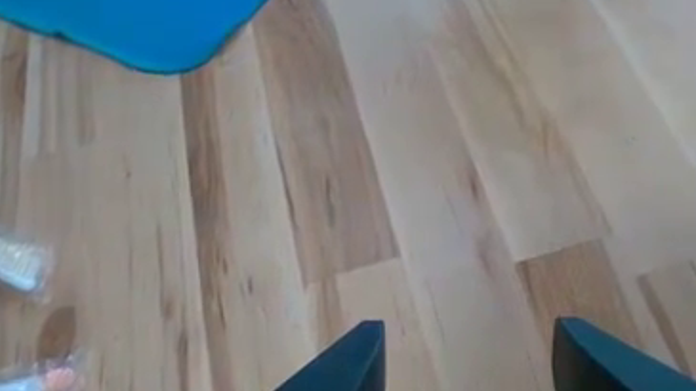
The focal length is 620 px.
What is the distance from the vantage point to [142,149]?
32.6 cm

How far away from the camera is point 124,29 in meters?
0.378

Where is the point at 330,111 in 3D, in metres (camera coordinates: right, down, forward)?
(-0.007, -0.041, 0.314)

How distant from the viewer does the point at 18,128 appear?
352mm

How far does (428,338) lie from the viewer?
24.0 centimetres

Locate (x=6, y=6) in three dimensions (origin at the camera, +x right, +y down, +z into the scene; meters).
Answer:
(-0.206, -0.114, 0.411)

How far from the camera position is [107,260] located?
0.964ft

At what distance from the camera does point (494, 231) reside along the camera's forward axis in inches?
10.19

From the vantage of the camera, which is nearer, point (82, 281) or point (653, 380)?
point (653, 380)

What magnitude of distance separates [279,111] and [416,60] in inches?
2.94

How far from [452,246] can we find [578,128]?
83 millimetres

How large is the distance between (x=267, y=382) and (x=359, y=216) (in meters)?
0.081

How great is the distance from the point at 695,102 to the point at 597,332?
22.6 centimetres

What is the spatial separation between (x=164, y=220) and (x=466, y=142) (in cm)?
14.5

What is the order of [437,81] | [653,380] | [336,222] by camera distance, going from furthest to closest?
[437,81] → [336,222] → [653,380]

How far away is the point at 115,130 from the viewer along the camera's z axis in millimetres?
337

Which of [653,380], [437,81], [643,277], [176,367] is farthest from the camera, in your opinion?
[437,81]

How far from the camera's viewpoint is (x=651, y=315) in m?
0.225

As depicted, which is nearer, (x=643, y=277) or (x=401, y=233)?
(x=643, y=277)

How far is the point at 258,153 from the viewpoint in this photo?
0.309 metres

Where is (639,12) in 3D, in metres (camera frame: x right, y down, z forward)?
(0.150, -0.094, 0.307)

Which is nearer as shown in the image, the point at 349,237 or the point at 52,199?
the point at 349,237

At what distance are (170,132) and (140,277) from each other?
0.265 ft
